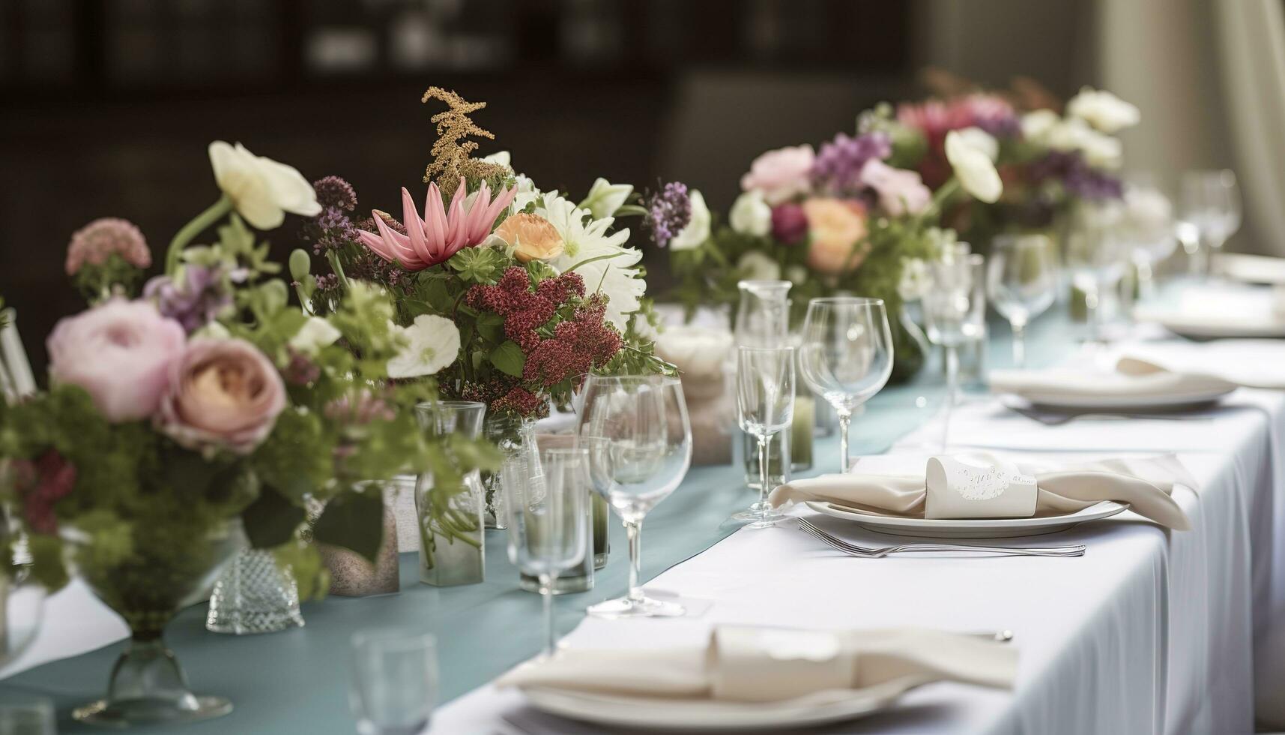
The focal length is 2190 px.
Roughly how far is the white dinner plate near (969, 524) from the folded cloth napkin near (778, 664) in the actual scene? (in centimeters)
45
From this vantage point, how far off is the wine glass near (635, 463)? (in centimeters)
153
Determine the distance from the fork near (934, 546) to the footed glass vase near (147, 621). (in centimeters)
65
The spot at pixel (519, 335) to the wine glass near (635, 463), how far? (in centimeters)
26
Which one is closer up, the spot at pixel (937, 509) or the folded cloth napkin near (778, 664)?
folded cloth napkin near (778, 664)
